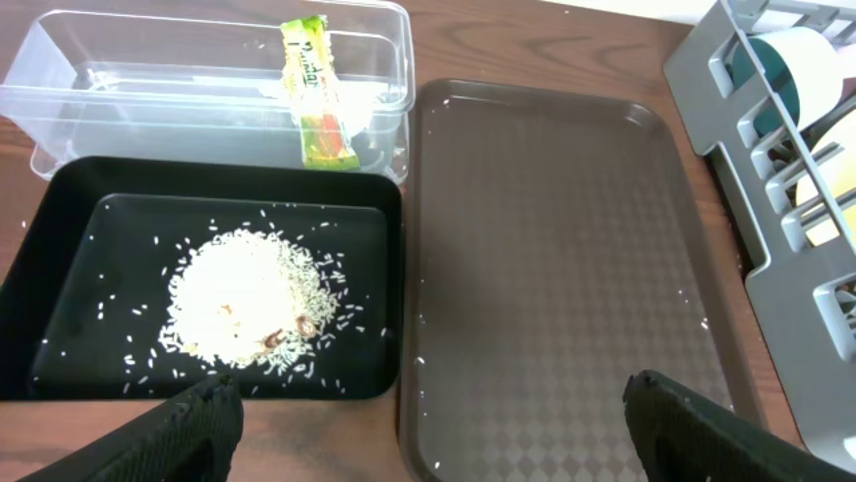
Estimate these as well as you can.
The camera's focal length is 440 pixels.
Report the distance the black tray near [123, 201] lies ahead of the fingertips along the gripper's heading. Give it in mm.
278 mm
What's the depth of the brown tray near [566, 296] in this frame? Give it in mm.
394 mm
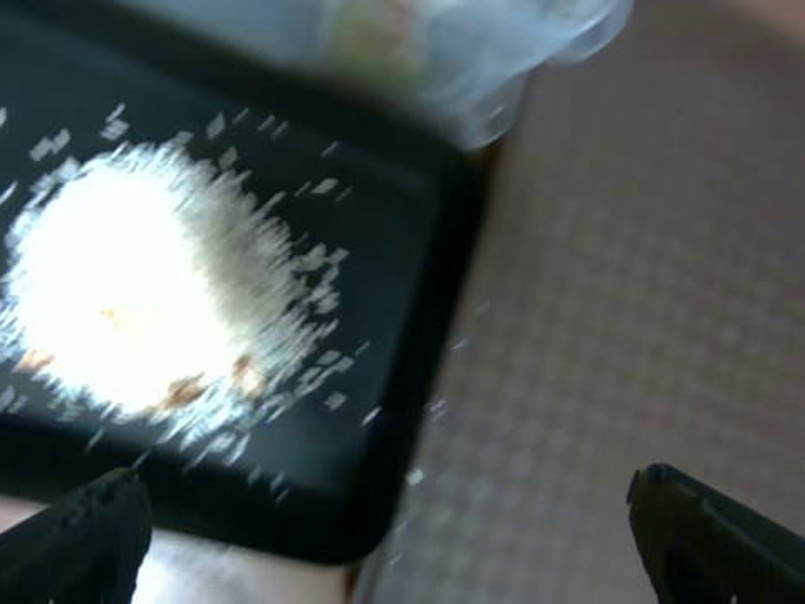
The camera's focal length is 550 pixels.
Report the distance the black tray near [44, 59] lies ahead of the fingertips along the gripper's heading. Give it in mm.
180 mm
